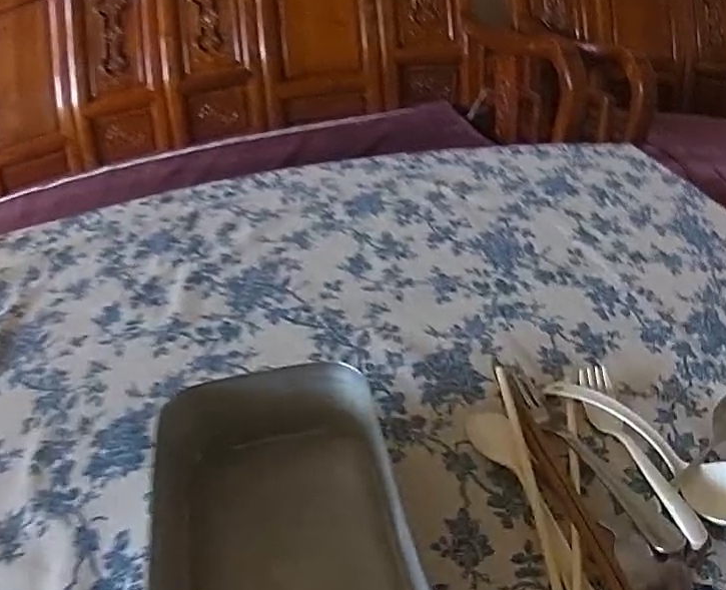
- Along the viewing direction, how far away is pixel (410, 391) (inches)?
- Its depth is about 16.4 in.
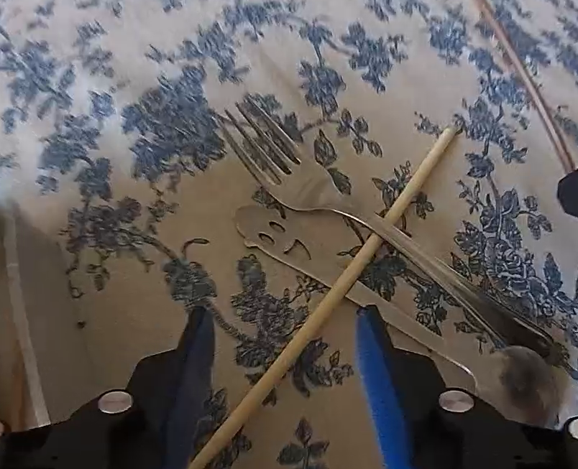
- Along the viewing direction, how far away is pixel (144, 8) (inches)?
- Its depth is about 9.5 in.
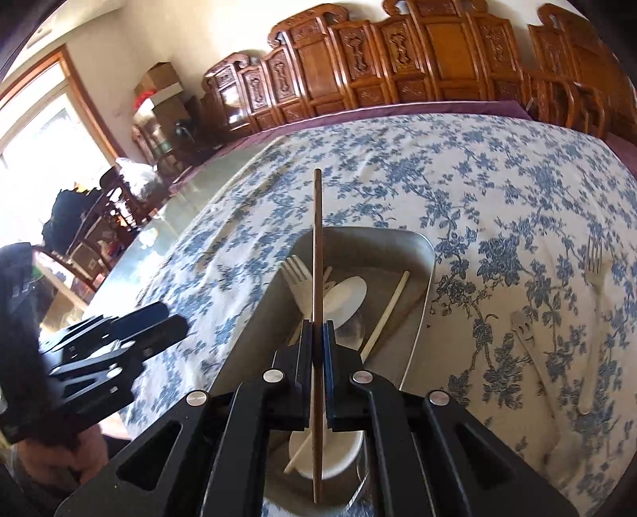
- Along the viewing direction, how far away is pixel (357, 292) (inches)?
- Its depth is about 7.6 in.
